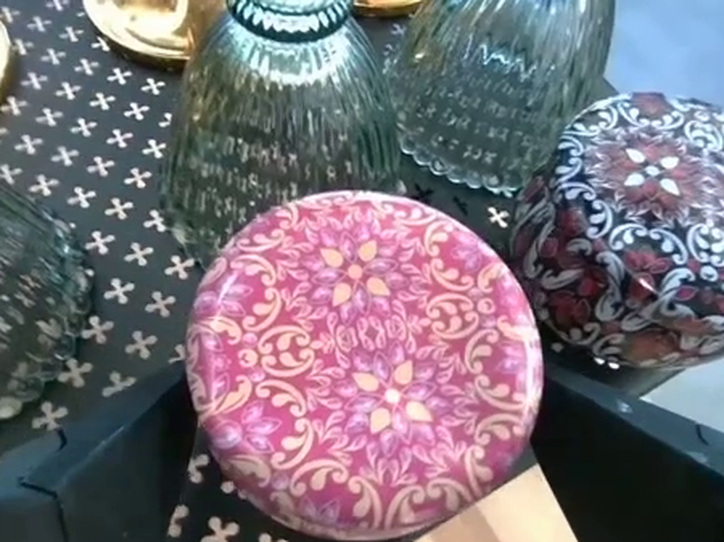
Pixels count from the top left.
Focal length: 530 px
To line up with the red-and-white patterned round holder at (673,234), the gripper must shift right.
